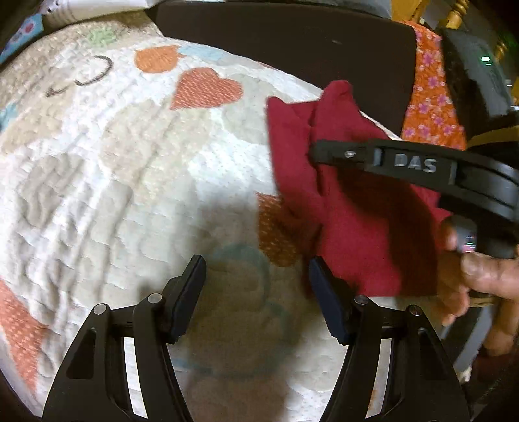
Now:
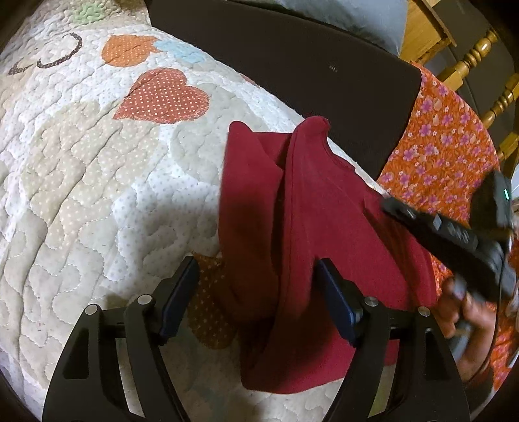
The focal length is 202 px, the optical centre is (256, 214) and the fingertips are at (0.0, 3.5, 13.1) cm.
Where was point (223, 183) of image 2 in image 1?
[270, 142]
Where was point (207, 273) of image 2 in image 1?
[269, 207]
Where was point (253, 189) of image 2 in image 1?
[295, 144]
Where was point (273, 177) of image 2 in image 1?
[309, 134]
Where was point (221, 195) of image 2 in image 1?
[270, 151]
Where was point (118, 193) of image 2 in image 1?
[190, 158]
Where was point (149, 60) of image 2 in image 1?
[180, 64]
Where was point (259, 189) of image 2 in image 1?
[300, 143]
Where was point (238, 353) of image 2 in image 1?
[300, 273]
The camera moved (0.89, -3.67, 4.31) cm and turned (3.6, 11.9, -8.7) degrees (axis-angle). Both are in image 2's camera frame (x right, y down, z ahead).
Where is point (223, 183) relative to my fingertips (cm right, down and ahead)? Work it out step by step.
Same point in image 1: (270, 142)
Lens distortion: too large to triangulate
Depth by eye ~ 14.9 cm
Right of the camera = (x - centre x) * depth / focal length = (223 - 256) * 14.9 / 202 = -2.4 cm
Down from the camera = (y - centre y) * depth / focal length = (183 - 214) * 14.9 / 202 = -2.3 cm
Offset = (right, down, depth) - fingertips = (-2.4, -2.3, 14.9) - (0.0, 3.5, 13.1) = (-2.4, -5.8, 1.8) cm
Would the fingertips close on that exact spot? no
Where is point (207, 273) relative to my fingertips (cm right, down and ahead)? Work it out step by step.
Same point in image 1: (269, 207)
Lens distortion: too large to triangulate
Depth by eye ~ 12.4 cm
Right of the camera ~ -3.1 cm
Down from the camera ~ 3.8 cm
Offset = (right, down, depth) - fingertips = (-3.1, 3.8, 12.4) - (0.0, 3.5, 13.1) = (-3.1, 0.3, -0.7) cm
Would the fingertips close on that exact spot? maybe
